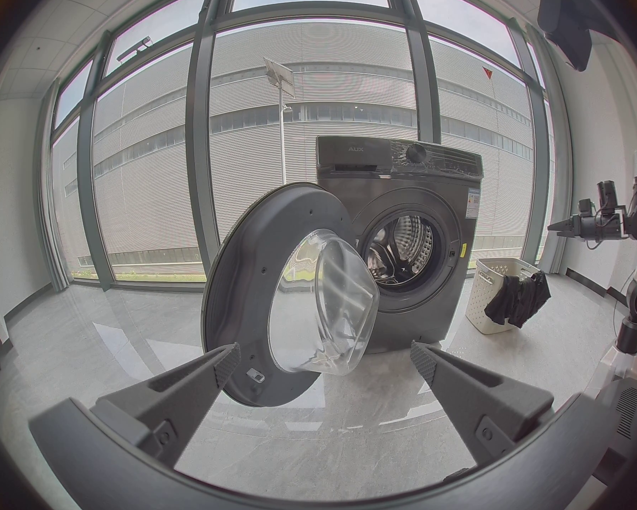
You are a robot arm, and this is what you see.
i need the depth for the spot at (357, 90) Estimated at 0.915 meters.
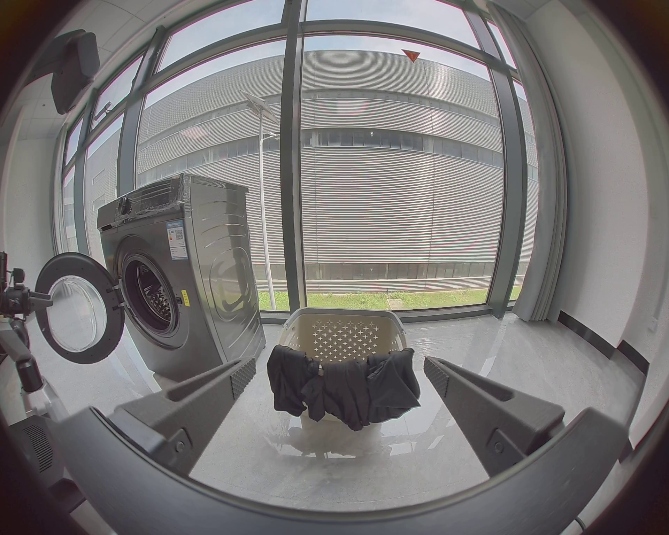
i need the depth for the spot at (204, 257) Estimated at 0.483 meters.
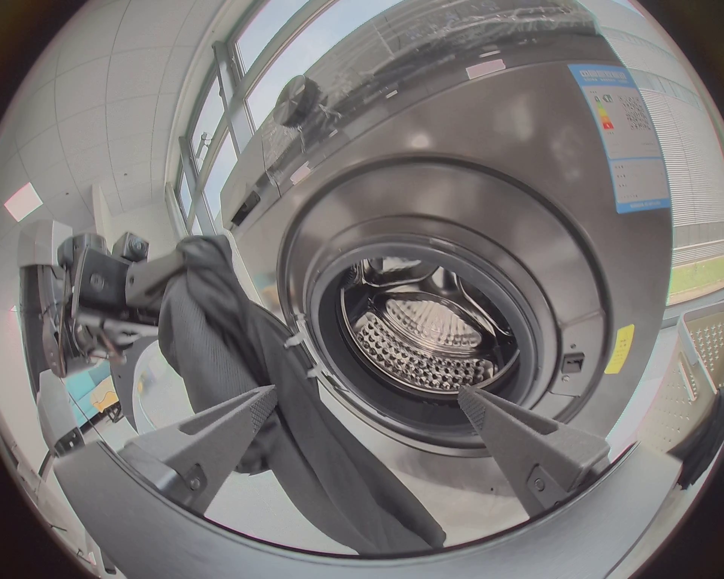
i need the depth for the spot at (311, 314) Estimated at 0.305 meters.
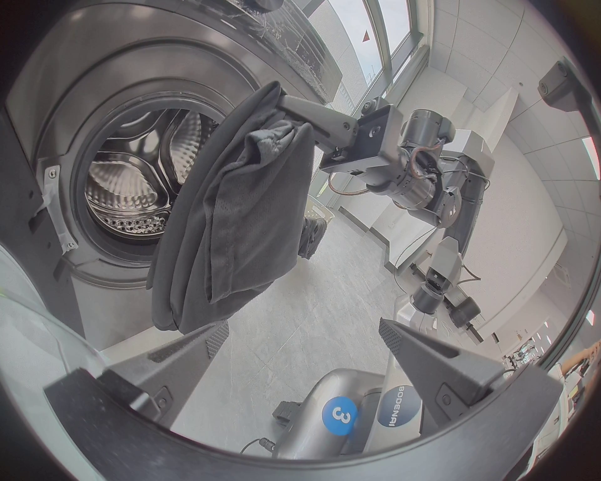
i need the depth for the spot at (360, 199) Estimated at 2.337 meters.
